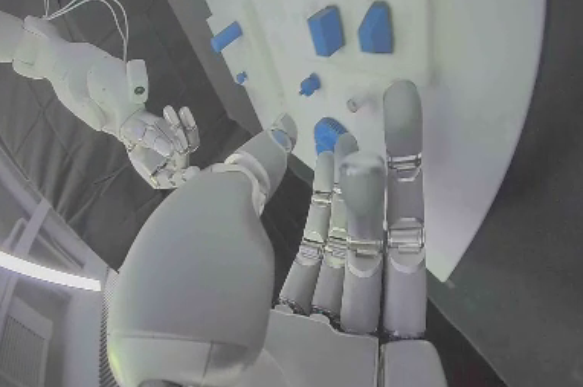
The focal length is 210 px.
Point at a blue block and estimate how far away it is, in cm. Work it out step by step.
Location: (325, 28)
Edges: (322, 10), (330, 54)
Apparent size = sqrt((330 - 322)^2 + (54 - 10)^2) = 45 px
Physical size: about 2.2 cm
Depth = focal length * physical size / apparent size = 210 * 2.2 / 45 = 10.3 cm
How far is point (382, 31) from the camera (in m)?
0.082
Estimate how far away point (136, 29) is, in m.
0.778
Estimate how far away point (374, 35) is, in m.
0.082
